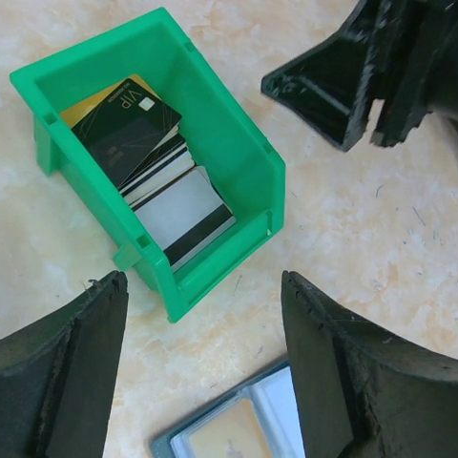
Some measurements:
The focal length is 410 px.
the black VIP card located at x=124, y=128 distance from viewpoint: 12.0in
estimated 3D distance, the green bin located at x=147, y=48 to the black VIP card located at x=124, y=128: 2.4in
width across the green bin located at x=147, y=48: 7.2in
